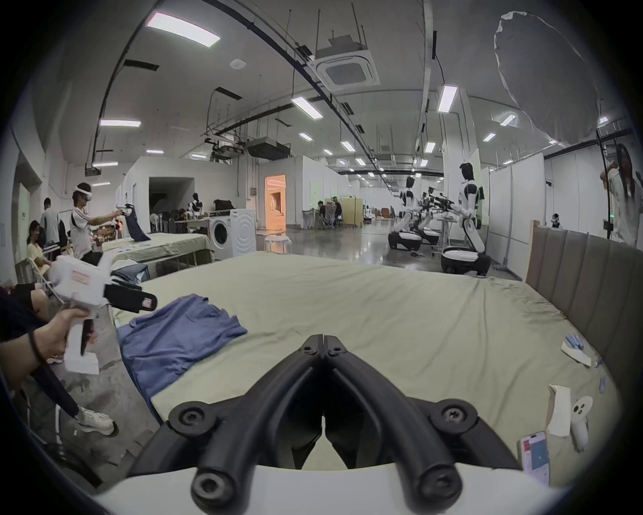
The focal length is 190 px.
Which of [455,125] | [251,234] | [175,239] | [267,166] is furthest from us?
[267,166]

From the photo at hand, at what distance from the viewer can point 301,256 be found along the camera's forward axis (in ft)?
4.336

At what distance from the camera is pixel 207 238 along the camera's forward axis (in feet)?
6.294

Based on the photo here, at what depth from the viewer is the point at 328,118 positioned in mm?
6456

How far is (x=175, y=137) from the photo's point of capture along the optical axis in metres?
5.202

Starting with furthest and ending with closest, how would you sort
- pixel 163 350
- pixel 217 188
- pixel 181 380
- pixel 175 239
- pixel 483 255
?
pixel 217 188
pixel 483 255
pixel 175 239
pixel 163 350
pixel 181 380

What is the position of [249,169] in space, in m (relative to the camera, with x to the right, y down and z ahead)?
(-3.192, -3.928, 7.580)

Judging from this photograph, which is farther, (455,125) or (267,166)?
(267,166)

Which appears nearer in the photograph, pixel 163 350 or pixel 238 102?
pixel 163 350

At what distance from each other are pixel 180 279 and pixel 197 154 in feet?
26.857

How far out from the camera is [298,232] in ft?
23.284

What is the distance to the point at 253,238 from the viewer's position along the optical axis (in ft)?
10.460

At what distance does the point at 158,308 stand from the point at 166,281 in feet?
1.135

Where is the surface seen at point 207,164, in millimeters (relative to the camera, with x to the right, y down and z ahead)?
(-4621, -3756, 6230)

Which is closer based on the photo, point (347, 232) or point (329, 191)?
point (347, 232)

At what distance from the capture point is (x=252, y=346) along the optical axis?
0.408m

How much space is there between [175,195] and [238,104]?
437.3cm

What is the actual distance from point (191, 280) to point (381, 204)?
7760 mm

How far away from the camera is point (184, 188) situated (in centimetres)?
593.3

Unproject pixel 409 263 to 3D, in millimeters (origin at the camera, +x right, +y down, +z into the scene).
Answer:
(1475, 89, 2990)

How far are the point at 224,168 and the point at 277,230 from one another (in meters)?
3.661

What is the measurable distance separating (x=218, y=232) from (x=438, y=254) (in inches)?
165.68

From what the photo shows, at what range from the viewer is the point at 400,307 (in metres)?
0.601
